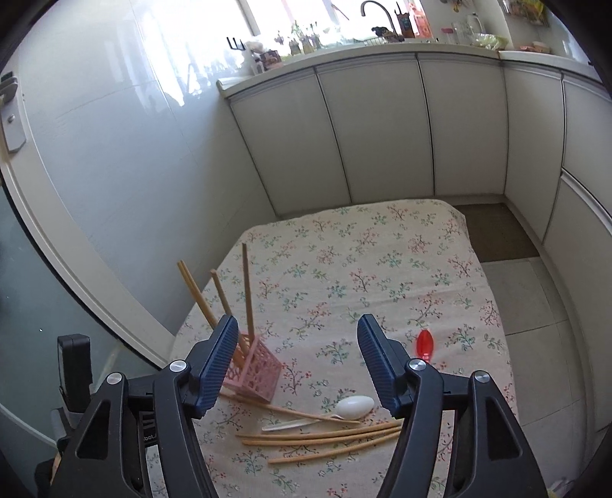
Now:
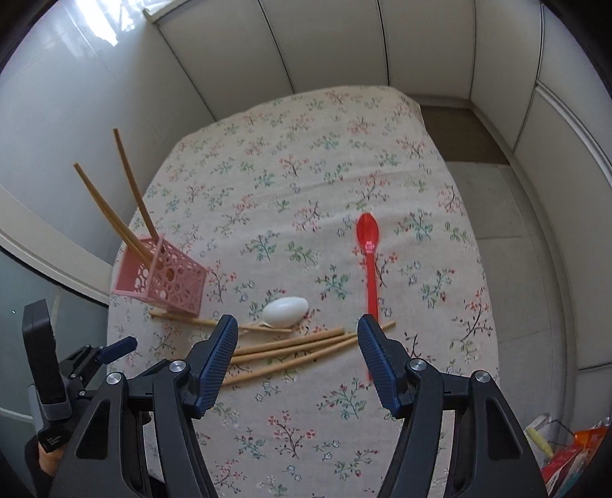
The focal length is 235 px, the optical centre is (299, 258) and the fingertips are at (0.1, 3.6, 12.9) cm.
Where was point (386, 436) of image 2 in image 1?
out of view
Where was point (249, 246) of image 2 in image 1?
[324, 350]
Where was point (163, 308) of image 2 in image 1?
[233, 390]
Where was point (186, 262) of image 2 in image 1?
[261, 354]
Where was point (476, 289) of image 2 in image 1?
[504, 385]
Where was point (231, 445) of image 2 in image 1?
out of view
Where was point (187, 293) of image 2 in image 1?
[261, 381]
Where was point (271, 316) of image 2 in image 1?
[342, 410]
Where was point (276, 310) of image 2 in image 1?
[347, 406]
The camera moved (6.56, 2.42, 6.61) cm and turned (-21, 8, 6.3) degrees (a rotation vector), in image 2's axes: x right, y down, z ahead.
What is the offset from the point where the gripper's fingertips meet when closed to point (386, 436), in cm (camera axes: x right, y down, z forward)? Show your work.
Match in image 1: out of view, so can't triangulate
Estimated depth ≈ 18.2 cm
Right of the camera ≈ 9.2 cm
Down from the camera ≈ 18.7 cm
From the fingertips = (right, down, depth) − fingertips = (9.2, 18.7, 18.2) − (0.1, 3.6, 12.9) = (9.1, 15.1, 5.3) cm
If I closed now, would that point be between the fingertips? no
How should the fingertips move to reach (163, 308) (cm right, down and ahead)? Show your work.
Match in image 1: (233, 390)
Lens distortion: too large to triangulate
Estimated depth ≈ 29.2 cm
Right of the camera ≈ -19.4 cm
Down from the camera ≈ 7.2 cm
From the fingertips = (right, down, depth) − fingertips = (-19.4, 7.2, 29.2) − (0.1, 3.6, 12.9) = (-19.5, 3.6, 16.3) cm
If I closed now, would that point be between the fingertips? no
